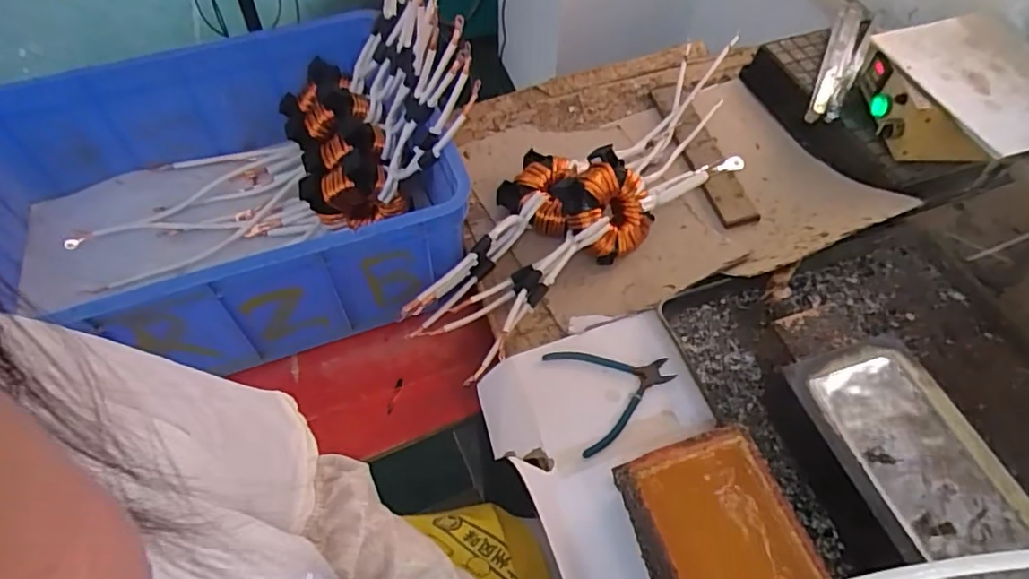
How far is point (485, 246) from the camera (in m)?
0.775
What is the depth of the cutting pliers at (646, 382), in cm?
68.7
